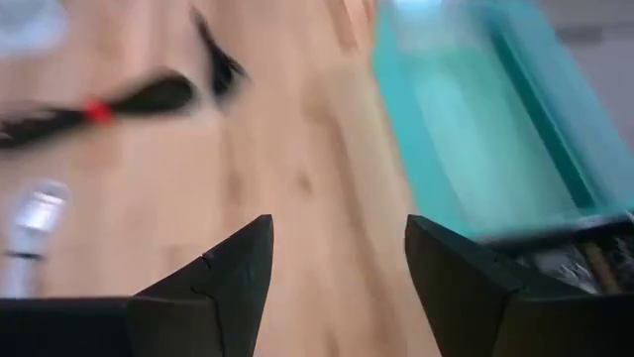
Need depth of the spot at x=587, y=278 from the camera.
274 mm
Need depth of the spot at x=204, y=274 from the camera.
66 mm
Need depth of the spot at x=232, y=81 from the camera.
347 mm
